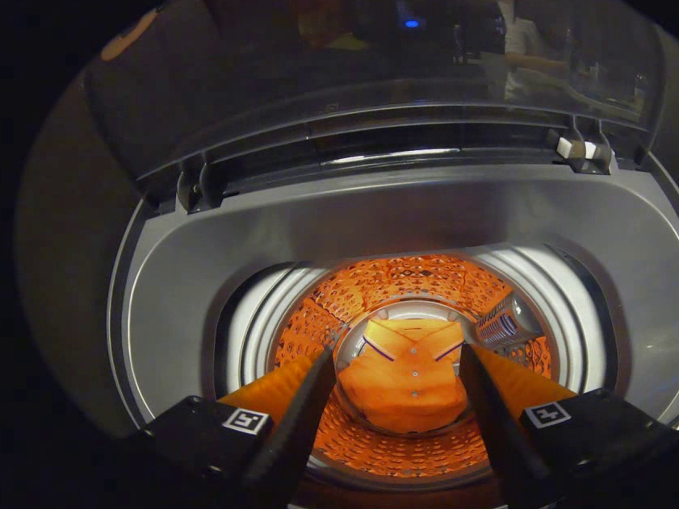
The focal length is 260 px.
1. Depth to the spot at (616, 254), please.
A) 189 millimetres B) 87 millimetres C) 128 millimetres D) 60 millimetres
B
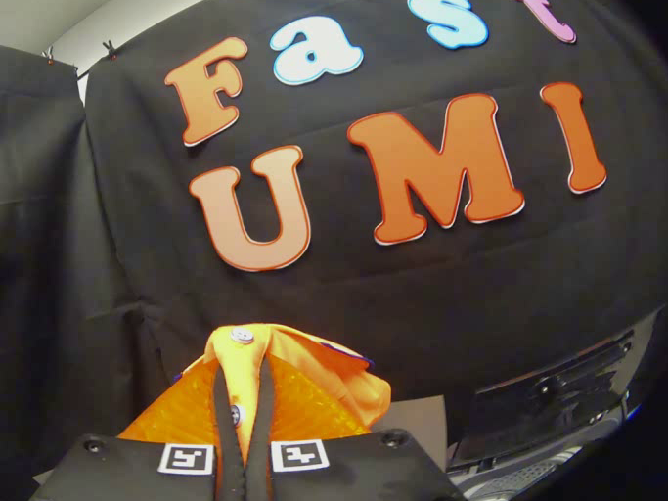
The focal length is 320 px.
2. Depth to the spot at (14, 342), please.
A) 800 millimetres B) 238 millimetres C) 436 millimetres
C
